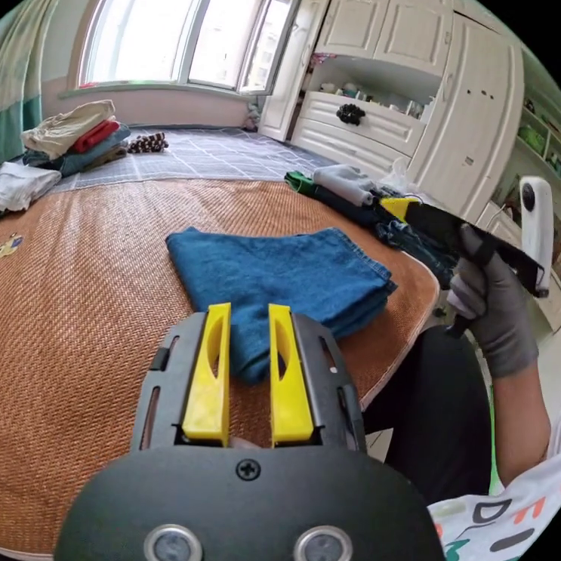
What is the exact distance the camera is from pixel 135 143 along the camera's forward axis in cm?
118.9

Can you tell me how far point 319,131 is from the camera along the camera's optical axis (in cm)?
260.1

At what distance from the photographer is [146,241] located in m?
0.513

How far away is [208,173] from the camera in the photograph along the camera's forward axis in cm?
116.5

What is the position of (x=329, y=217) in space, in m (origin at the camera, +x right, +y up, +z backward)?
(0.271, 0.346, -1.134)

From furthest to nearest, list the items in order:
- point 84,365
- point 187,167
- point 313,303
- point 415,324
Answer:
point 187,167 → point 415,324 → point 313,303 → point 84,365

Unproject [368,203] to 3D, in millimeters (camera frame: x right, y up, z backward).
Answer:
(525, 460, -1186)

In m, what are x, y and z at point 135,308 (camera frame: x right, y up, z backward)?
(-0.278, -0.049, -0.346)

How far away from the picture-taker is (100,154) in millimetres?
863

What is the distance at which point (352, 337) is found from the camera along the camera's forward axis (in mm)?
510

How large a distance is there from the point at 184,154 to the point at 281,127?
2.173 meters

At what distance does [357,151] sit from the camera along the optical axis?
7.648 ft

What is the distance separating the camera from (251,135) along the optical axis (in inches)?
125.53

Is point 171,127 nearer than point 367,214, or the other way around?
point 367,214

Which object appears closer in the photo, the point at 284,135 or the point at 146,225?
the point at 146,225

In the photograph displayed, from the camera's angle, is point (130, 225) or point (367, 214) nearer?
point (130, 225)

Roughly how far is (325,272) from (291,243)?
0.130 m

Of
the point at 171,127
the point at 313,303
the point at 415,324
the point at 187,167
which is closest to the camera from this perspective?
the point at 313,303

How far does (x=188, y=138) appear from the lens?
84.56 inches

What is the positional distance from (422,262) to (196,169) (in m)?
1.467

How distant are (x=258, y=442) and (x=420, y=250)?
4.217ft

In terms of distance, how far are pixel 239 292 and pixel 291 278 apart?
15.2 cm

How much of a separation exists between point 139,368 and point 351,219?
1.270 metres
